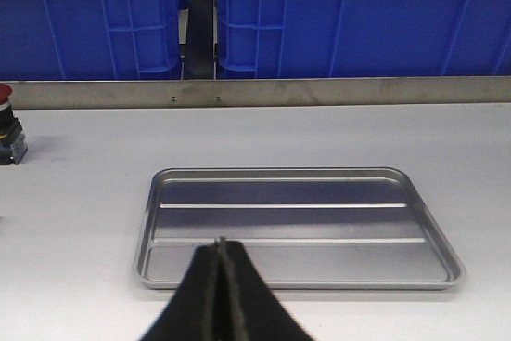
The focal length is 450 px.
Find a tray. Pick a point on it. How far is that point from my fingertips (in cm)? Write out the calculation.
Where the fingertips would meet: pixel (220, 277), depth: about 11.7 cm
Tray: pixel (316, 228), depth: about 36.7 cm
Forward = object depth - fingertip depth = 36.7 - 11.7 = 25.0 cm
Right of the fingertips: about 7.9 cm
Down from the fingertips: about 2.8 cm
Distance = sqrt(forward^2 + right^2 + down^2) = sqrt(25.0^2 + 7.9^2 + 2.8^2) = 26.4 cm
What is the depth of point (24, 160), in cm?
46.5
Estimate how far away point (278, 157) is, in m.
0.457
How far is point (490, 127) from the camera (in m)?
0.497
